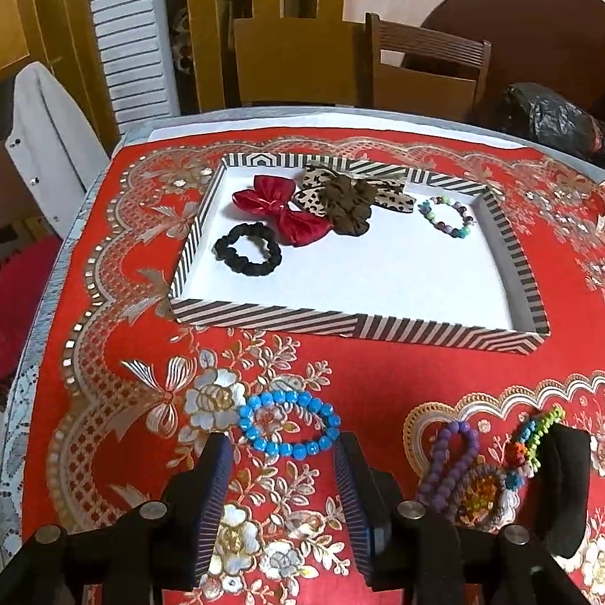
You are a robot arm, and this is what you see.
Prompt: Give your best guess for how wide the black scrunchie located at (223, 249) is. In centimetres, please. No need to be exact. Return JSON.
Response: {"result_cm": 5}

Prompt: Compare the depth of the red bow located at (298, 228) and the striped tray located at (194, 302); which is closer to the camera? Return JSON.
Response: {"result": "striped tray"}

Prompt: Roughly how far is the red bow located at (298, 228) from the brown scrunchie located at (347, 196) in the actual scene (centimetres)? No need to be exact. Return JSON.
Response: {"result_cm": 7}

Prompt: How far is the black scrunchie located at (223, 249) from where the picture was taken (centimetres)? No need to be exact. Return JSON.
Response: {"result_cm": 33}

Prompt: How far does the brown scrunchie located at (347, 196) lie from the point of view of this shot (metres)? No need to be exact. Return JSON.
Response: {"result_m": 0.36}

